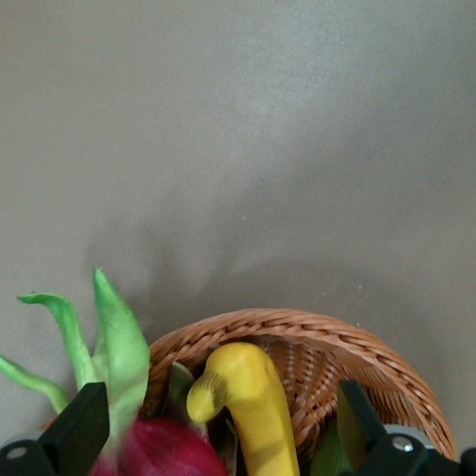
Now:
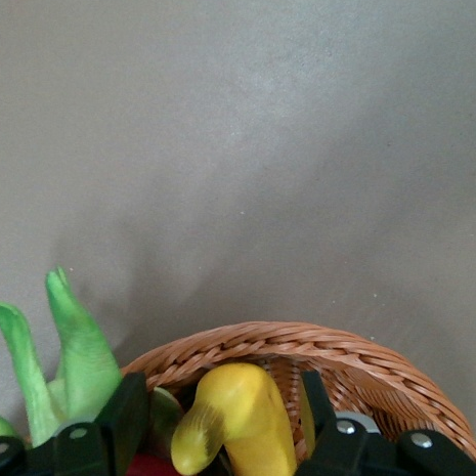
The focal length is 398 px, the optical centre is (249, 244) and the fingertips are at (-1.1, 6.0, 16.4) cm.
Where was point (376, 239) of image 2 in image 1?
[359, 239]
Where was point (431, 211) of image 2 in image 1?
[408, 214]
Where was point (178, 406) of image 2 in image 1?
[192, 379]
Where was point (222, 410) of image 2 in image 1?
[226, 376]
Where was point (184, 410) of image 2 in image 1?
[196, 378]
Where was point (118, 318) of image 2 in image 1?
[141, 308]
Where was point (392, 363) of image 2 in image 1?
[368, 342]
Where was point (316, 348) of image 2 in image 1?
[303, 329]
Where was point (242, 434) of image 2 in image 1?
[242, 397]
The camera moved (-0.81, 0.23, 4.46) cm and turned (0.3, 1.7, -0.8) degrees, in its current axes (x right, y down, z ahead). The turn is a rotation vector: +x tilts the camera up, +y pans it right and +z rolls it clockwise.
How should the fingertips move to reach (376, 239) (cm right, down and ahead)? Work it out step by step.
Same point in image 1: (359, 239)
Lens distortion: small
Without the rotation = (359, 239) rotated by (-0.3, -1.7, 0.8) degrees = (346, 243)
Disparity in x = 346 - 376 = -30 px
Pixels from centre = 346 - 249 = 97 px
Depth = (focal length × move right - pixels from centre × move ahead) / disparity = (398 × (-0.81) - 97 × 4.46) / (-30) = (-322.38 - 432.62) / (-30) = -755 / (-30) = 25.2 cm
Right of the camera = (x - centre x) × depth / focal length = (376 - 249) × 25.2 / 398 = 8.0 cm
Down from the camera = (y - centre y) × depth / focal length = (239 - 244) × 25.2 / 398 = -0.3 cm
From the fingertips = (right, down, depth) - fingertips = (8.0, -0.3, 25.2) - (-1.1, 6.0, 16.4) = (9.1, -6.3, 8.8) cm
Between the fingers? no
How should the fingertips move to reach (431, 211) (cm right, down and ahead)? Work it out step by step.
Same point in image 1: (408, 214)
Lens distortion: small
Without the rotation = (408, 214) rotated by (-0.3, -1.7, 0.8) degrees = (395, 219)
Disparity in x = 395 - 431 = -36 px
Pixels from centre = 395 - 249 = 146 px
Depth = (focal length × move right - pixels from centre × move ahead) / disparity = (398 × (-0.81) - 146 × 4.46) / (-36) = (-322.38 - 651.16) / (-36) = -973.54 / (-36) = 27.0 cm
Right of the camera ≈ 12.5 cm
Down from the camera ≈ -2.2 cm
From the fingertips = (right, down, depth) - fingertips = (12.5, -2.2, 27.0) - (-1.1, 6.0, 16.4) = (13.6, -8.2, 10.6) cm
Between the fingers? no
